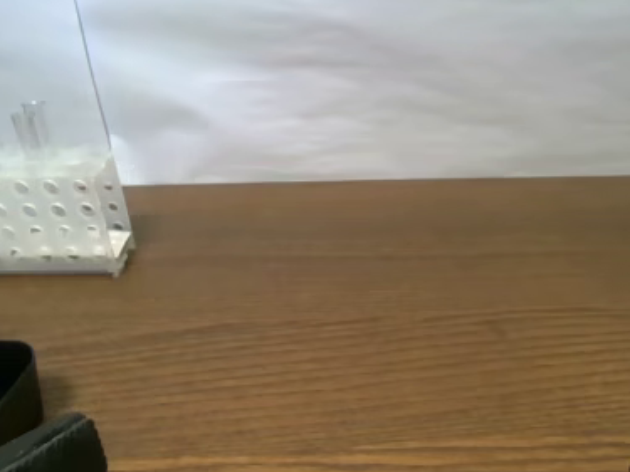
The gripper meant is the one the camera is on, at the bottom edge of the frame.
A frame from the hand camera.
The off-center distance of the white perforated plastic rack @ [0, 222] from the gripper centerline is 29.6 centimeters to the left.
